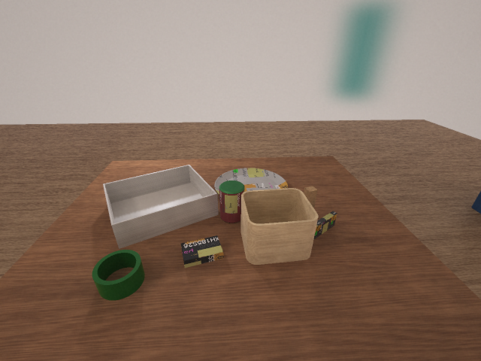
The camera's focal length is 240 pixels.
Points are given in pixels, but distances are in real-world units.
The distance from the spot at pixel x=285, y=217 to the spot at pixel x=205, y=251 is 0.25 meters.
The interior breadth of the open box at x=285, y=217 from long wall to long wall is 0.14 meters.
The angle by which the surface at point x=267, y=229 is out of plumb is 1°.
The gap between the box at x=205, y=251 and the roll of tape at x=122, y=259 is 0.09 meters.
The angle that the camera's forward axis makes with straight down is 61°.
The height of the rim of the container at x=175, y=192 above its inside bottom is 0.07 meters.
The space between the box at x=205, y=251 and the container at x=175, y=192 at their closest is 0.09 meters.
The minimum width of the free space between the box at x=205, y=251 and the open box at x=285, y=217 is 0.06 meters.
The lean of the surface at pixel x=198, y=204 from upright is 1°.
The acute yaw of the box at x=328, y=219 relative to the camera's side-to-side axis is 38°.
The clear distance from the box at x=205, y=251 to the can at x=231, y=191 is 0.08 meters.
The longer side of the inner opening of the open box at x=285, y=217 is 0.16 meters.
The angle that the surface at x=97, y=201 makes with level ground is 0°.
